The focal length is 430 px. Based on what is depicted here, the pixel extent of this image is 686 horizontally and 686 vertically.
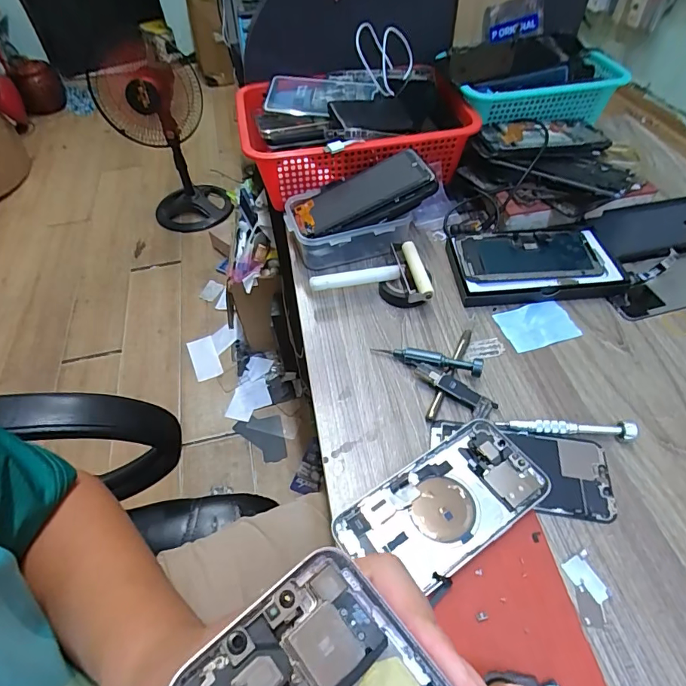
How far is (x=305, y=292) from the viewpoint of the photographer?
50.5 centimetres

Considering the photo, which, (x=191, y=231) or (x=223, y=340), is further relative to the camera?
(x=191, y=231)

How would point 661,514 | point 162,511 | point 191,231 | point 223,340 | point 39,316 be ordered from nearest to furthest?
point 661,514
point 162,511
point 223,340
point 39,316
point 191,231

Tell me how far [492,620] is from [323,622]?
0.167 meters

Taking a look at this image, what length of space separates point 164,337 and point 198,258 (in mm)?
370

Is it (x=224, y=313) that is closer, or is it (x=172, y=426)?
(x=172, y=426)

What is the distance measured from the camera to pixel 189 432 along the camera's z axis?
3.928ft

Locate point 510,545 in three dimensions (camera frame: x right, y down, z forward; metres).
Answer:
(0.110, 0.133, 0.284)

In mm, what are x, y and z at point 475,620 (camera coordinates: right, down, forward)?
(80, 167, 260)

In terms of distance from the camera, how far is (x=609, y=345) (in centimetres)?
42.8

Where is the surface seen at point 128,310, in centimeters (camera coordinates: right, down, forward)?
(-74.3, -11.1, 149.8)

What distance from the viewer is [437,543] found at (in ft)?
0.941

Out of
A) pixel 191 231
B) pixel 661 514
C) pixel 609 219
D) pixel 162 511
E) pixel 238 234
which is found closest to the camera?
pixel 661 514

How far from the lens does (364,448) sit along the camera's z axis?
0.372m

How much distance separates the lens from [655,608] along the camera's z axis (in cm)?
29.4

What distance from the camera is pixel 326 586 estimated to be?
0.503 ft

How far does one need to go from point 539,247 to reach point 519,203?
0.063m

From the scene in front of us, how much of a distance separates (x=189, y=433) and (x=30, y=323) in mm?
803

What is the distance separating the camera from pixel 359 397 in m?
0.407

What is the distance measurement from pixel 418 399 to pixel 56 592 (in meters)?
0.299

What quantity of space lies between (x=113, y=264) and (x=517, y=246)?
1620 millimetres

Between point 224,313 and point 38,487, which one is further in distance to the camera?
point 224,313

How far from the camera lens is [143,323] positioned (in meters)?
1.472
